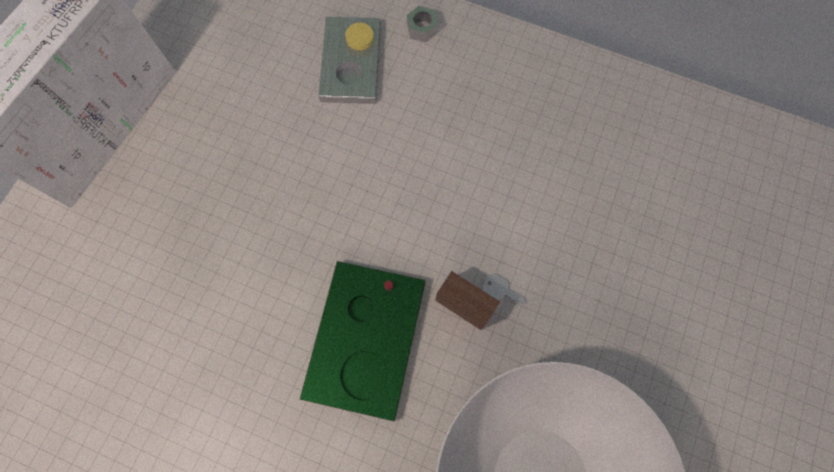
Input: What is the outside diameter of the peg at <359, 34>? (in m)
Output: 0.030 m
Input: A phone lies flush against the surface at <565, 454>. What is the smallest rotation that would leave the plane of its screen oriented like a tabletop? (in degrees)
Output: 0°
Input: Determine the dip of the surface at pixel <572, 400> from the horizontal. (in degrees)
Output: 43°
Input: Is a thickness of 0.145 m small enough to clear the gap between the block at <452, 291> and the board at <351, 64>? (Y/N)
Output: Y
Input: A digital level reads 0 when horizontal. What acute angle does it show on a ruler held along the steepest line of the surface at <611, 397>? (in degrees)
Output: 63°
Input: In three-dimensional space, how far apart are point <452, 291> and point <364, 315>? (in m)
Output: 0.091 m
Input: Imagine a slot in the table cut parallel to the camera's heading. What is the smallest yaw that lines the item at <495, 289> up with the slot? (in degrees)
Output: 62°
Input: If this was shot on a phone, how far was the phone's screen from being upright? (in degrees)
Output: 73°
